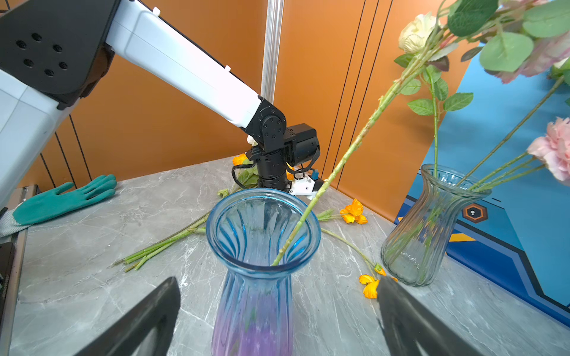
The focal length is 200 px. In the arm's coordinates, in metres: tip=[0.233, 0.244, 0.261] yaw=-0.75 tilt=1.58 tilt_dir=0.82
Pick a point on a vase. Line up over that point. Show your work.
Vase: at (234, 224)
Spot straight below the gripper: below the picture
Gap right in the picture ≈ -0.040 m
Gap up in the picture ≈ 0.096 m
Picture right, in the arm's axes = (cos(yaw), sin(yaw)) = (cos(-0.75), sin(-0.75)) = (0.732, -0.682)
Picture up, in the arm's axes = (-sin(yaw), cos(yaw)) = (0.682, 0.732)
Move = gap right · picture right + gap up · picture up = -0.040 · (0.732, -0.682) + 0.096 · (0.682, 0.732) = (0.036, 0.098) m
Goal = tip + move = (0.233, 0.244) + (0.036, 0.098) = (0.269, 0.342) m
Distance to move = √(0.036² + 0.098²) = 0.104 m
Lined up already (within 0.02 m)? 0.104 ≥ 0.02, so no
